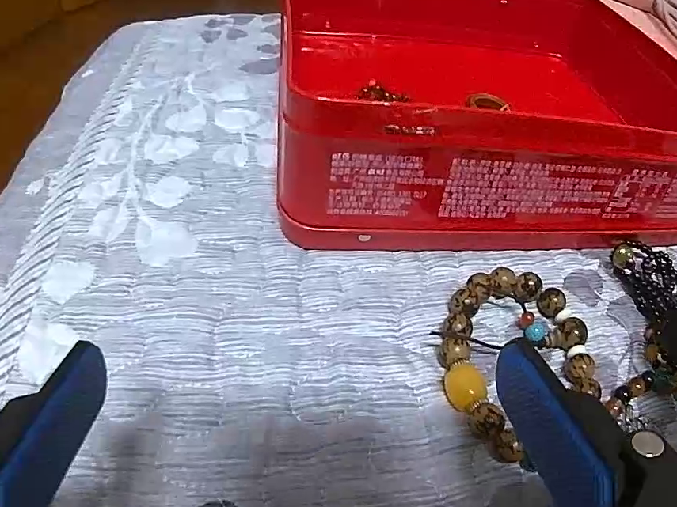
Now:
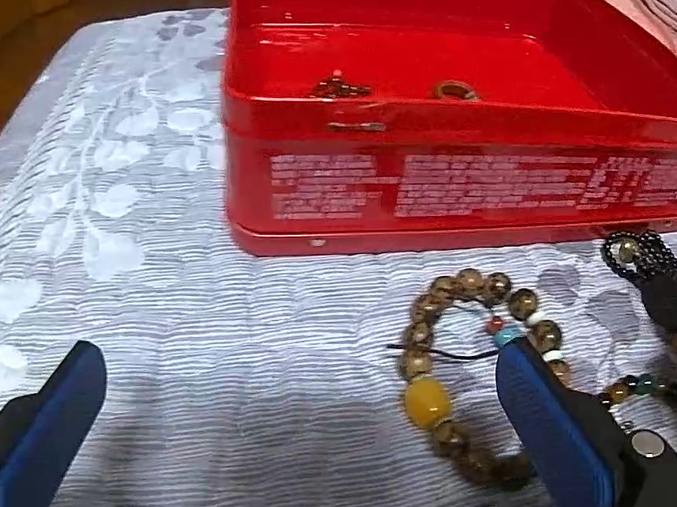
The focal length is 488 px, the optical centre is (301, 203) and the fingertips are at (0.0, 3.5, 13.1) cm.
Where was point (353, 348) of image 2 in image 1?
[396, 336]
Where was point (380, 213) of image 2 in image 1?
[423, 213]
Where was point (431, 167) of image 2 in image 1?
[474, 171]
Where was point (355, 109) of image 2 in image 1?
[409, 113]
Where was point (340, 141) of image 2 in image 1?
[392, 143]
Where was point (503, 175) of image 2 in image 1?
[537, 181]
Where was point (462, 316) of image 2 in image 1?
[495, 311]
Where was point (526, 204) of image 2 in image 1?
[557, 210]
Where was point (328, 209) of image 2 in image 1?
[377, 207]
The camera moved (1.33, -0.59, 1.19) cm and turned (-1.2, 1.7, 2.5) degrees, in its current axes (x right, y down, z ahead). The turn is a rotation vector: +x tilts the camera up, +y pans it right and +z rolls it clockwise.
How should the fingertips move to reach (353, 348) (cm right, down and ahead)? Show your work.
Same point in image 1: (396, 336)
Lens distortion: small
Without the rotation = (396, 336) rotated by (1.2, -1.7, -2.5) degrees = (386, 320)
Shift in x = 386 - 353 = 33 px
Pixels from centre = 386 - 301 = 85 px
Depth = (focal length * move right - pixels from centre * move ahead) / shift = (488 * 1.33 - 85 * 1.19) / 33 = (649.04 - 101.15) / 33 = 547.89 / 33 = 16.6 cm
Right of the camera ≈ 1.8 cm
Down from the camera ≈ 5.1 cm
Offset = (right, down, depth) - fingertips = (1.8, 5.1, 16.6) - (0.0, 3.5, 13.1) = (1.8, 1.6, 3.5) cm
Between the fingers? no
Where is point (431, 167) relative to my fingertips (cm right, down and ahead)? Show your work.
Same point in image 1: (474, 171)
Lens distortion: too large to triangulate
Estimated depth ≈ 16.0 cm
Right of the camera = (x - centre x) * depth / focal length = (431 - 301) * 16.0 / 488 = 4.3 cm
Down from the camera = (y - centre y) * depth / focal length = (167 - 203) * 16.0 / 488 = -1.2 cm
Offset = (right, down, depth) - fingertips = (4.3, -1.2, 16.0) - (0.0, 3.5, 13.1) = (4.3, -4.7, 2.9) cm
Between the fingers? no
